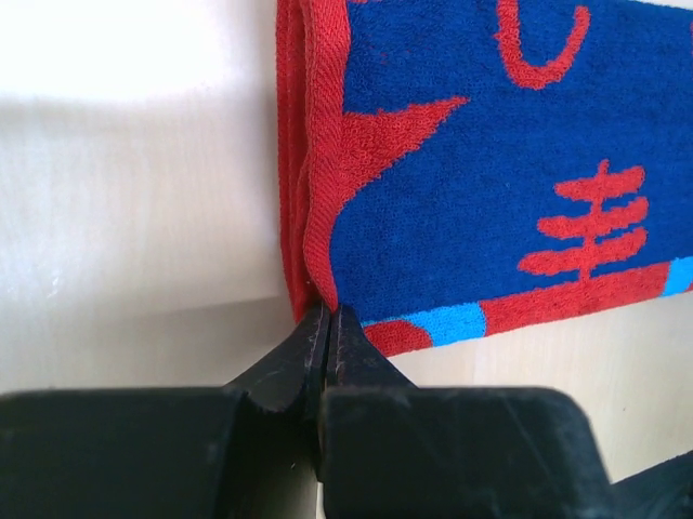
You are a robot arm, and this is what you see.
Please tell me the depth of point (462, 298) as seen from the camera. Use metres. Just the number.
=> 0.165
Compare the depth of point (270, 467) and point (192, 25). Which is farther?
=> point (192, 25)
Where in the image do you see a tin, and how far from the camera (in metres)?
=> Tin not found.
